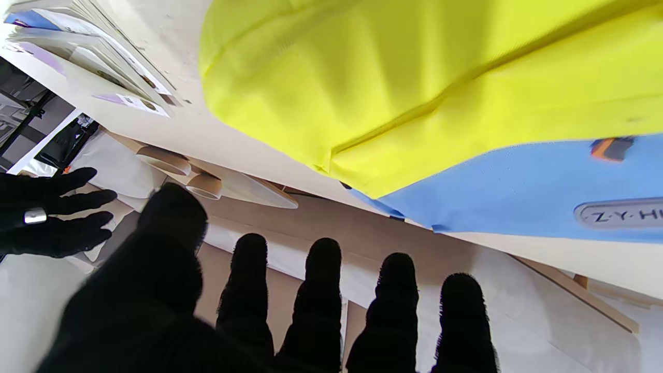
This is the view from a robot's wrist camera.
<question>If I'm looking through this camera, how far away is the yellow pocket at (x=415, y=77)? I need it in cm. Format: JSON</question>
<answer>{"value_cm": 16.3}</answer>
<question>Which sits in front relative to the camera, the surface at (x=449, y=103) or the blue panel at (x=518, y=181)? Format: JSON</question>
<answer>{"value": "surface at (x=449, y=103)"}</answer>
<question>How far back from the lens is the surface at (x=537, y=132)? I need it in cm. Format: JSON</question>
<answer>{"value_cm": 16.0}</answer>
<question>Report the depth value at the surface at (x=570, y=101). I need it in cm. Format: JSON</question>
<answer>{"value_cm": 13.7}</answer>
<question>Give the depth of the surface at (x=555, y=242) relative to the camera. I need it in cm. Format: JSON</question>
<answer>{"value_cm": 35.8}</answer>
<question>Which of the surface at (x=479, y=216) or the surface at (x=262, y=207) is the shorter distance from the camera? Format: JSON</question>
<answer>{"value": "surface at (x=479, y=216)"}</answer>
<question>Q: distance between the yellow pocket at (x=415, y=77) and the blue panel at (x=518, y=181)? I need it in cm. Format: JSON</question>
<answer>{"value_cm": 12.5}</answer>
